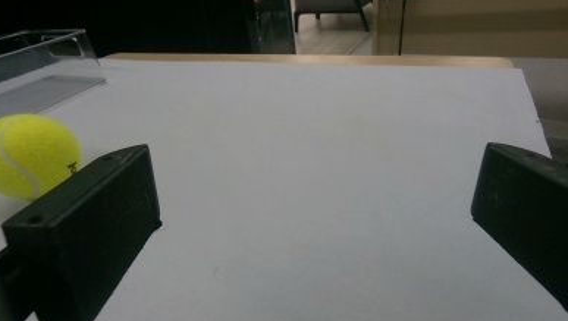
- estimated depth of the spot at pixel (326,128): 285 millimeters
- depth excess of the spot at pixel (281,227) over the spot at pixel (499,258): 45 millimeters
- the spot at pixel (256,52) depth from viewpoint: 1680 millimeters
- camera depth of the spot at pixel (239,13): 1534 millimeters
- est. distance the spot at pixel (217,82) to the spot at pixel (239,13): 1250 millimeters
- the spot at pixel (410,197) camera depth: 198 millimeters
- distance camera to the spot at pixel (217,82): 443 millimeters
